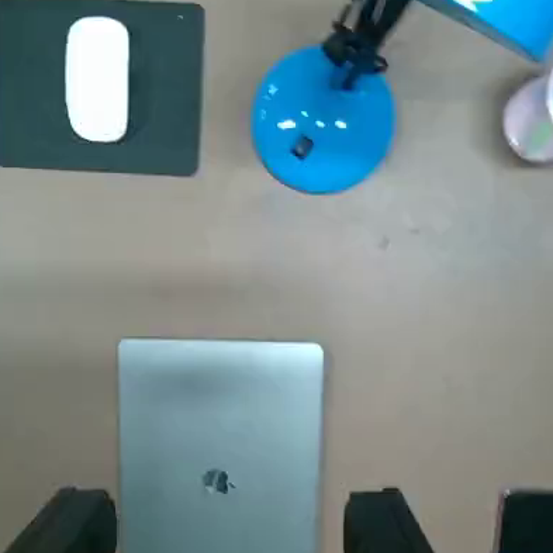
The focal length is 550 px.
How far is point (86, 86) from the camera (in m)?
0.507
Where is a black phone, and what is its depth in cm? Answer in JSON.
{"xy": [536, 529], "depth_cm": 58.7}
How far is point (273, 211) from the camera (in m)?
0.546
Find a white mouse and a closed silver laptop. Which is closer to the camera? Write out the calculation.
White mouse: at (97, 79), depth ≈ 50.6 cm
Closed silver laptop: at (221, 450), depth ≈ 57.8 cm
Comparison: 50.6 < 57.8
Answer: white mouse
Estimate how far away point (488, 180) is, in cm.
53.7
